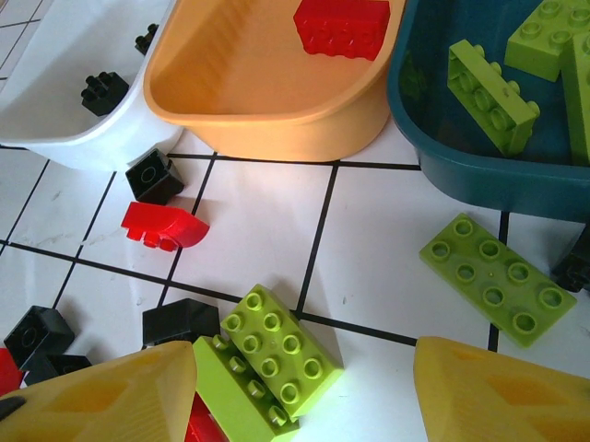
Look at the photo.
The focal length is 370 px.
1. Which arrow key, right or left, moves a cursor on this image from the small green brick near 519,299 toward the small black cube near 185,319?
left
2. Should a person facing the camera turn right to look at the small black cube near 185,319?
yes
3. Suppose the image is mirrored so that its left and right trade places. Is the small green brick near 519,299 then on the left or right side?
left
